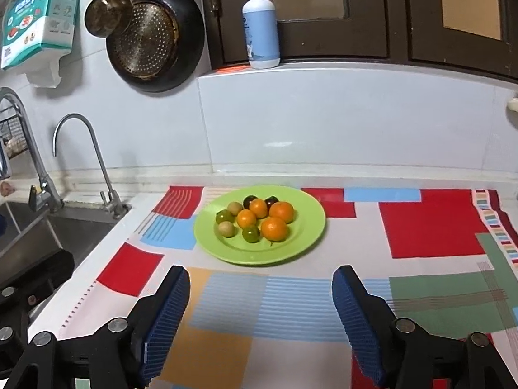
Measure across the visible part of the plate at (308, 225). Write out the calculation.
Physical size ≈ 22.0 cm
Edges: (194, 225), (325, 225)
Size in the image = 325 − 194 = 131 px
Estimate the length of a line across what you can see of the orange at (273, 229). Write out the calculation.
Physical size ≈ 4.3 cm
Edges: (260, 229), (288, 229)
Size in the image = 288 − 260 = 28 px
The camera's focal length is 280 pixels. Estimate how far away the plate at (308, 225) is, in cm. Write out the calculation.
Depth = focal length × physical size ÷ size in the image = 280 × 22.0 ÷ 131 = 47.0 cm
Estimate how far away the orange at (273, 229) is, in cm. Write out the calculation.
Depth = focal length × physical size ÷ size in the image = 280 × 4.3 ÷ 28 = 43.0 cm
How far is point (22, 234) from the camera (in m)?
0.552
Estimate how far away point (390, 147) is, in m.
0.490
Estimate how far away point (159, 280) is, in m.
0.385
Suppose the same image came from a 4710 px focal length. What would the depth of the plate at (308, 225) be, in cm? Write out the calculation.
Depth = focal length × physical size ÷ size in the image = 4710 × 22.0 ÷ 131 = 791.0 cm
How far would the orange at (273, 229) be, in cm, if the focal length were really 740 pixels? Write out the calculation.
Depth = focal length × physical size ÷ size in the image = 740 × 4.3 ÷ 28 = 113.6 cm
